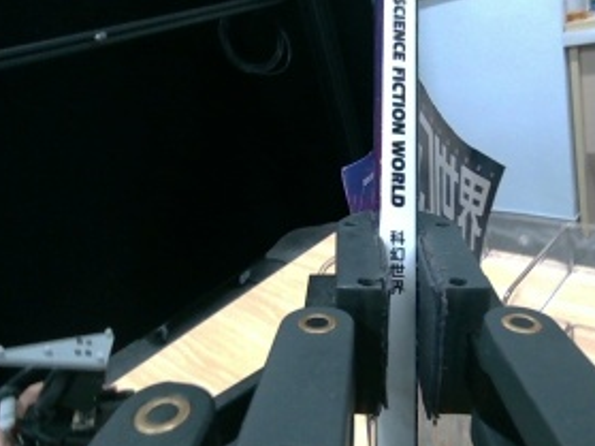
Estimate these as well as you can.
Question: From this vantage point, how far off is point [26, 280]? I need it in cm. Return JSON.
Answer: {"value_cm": 139}

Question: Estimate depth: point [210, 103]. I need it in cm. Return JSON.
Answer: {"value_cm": 163}

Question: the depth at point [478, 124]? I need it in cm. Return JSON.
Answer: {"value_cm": 169}

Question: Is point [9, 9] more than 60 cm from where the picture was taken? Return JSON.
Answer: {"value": true}

